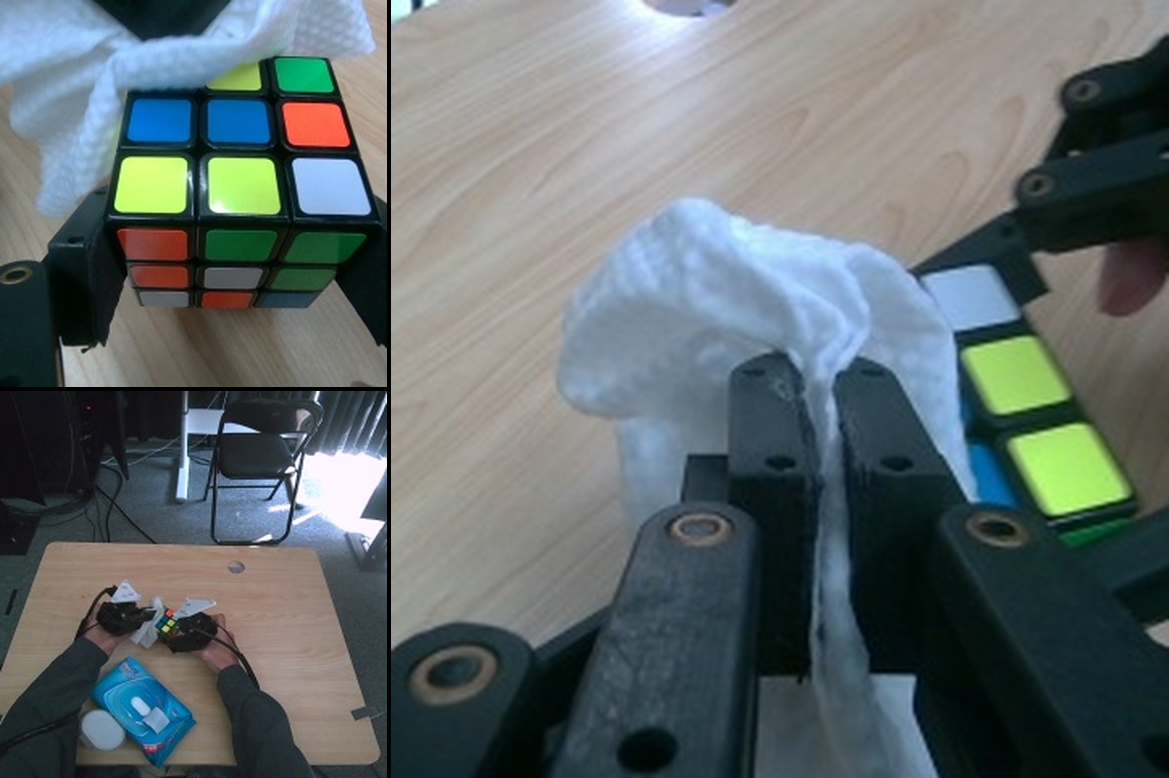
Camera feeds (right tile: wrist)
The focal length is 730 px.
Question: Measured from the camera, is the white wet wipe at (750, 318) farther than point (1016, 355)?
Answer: No.

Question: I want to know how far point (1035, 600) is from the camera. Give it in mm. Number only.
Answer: 62

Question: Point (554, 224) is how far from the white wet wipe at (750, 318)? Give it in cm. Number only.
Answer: 18.1

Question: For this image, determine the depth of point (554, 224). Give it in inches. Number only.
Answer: 10.1

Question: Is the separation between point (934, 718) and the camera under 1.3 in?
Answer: No.

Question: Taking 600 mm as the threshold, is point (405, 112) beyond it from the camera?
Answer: No.

